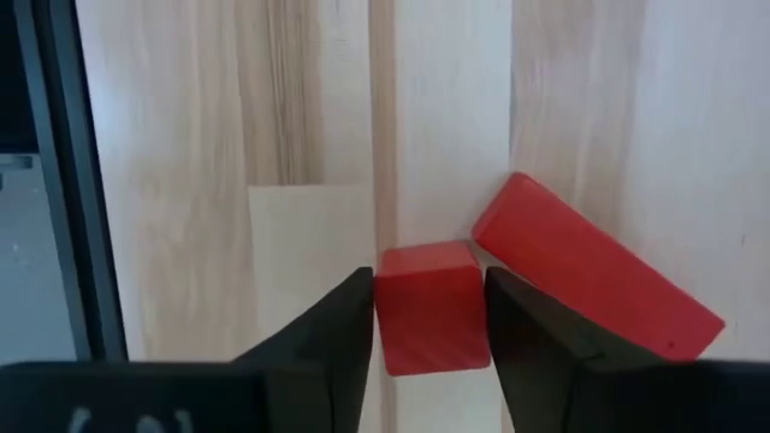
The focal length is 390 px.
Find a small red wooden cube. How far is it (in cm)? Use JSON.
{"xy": [430, 306], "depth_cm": 10.0}
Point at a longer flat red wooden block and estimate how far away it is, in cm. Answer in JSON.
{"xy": [597, 283], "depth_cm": 11.1}
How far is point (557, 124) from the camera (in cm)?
11.8
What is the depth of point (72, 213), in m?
0.135
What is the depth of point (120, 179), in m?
0.133
